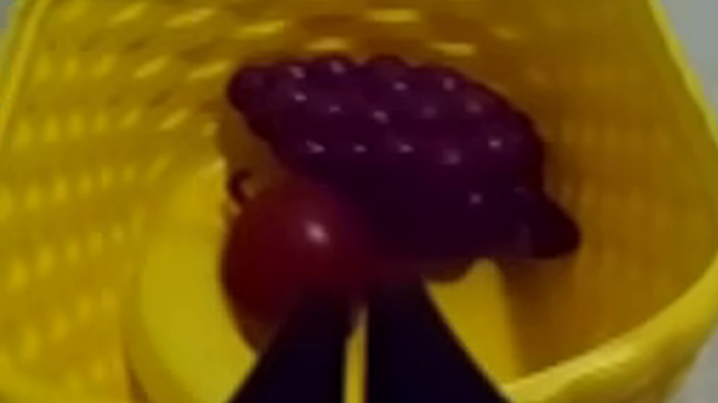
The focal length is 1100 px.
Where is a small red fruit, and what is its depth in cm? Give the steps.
Pixel: (299, 248)
Opposite edges: (222, 268), (366, 224)
Apparent size = √((366 - 222)² + (268 - 224)²) = 151 px
Actual size ≈ 4.5 cm
Depth = focal length × actual size / apparent size = 1100 × 4.5 / 151 = 32.8 cm
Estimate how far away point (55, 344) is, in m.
0.289
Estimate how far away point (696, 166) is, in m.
0.243
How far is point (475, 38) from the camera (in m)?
0.377
